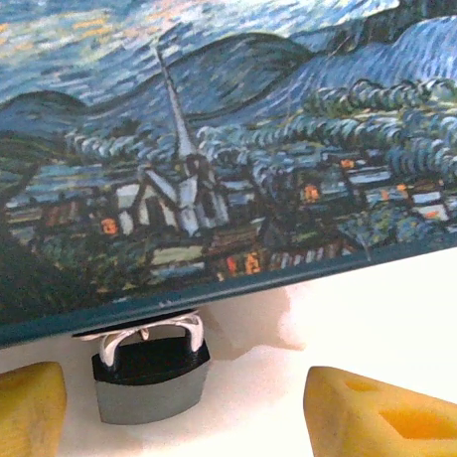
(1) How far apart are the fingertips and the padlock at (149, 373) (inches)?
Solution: 0.5 inches
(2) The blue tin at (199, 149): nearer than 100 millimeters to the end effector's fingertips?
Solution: Yes
